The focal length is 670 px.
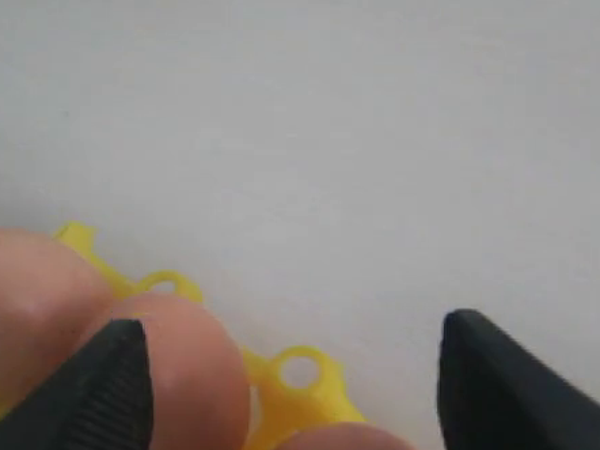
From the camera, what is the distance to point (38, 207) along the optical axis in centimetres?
27.6

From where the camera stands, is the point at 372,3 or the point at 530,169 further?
the point at 372,3

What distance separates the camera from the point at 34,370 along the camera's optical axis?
170mm

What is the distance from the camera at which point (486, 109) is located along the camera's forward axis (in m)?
0.28

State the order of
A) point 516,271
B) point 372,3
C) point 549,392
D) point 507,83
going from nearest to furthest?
point 549,392, point 516,271, point 507,83, point 372,3

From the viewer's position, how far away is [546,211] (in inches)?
9.47

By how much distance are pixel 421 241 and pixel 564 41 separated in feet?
0.42

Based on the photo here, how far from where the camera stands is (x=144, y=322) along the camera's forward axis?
15.4 cm

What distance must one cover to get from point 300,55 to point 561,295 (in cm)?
16.4

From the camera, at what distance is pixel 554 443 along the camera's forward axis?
0.257 feet

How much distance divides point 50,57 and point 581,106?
257 millimetres

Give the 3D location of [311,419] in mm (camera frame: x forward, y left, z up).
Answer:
(203, -3, -57)

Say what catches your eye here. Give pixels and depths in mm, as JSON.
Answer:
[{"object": "tray", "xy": [300, 370], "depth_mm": 215}]

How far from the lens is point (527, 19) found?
0.31 m

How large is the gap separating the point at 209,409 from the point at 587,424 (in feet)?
0.31

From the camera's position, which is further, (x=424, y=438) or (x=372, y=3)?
(x=372, y=3)

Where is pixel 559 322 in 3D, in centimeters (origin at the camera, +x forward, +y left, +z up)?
(21.4, -8.1, -3.0)

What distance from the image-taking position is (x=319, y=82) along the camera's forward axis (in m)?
0.30
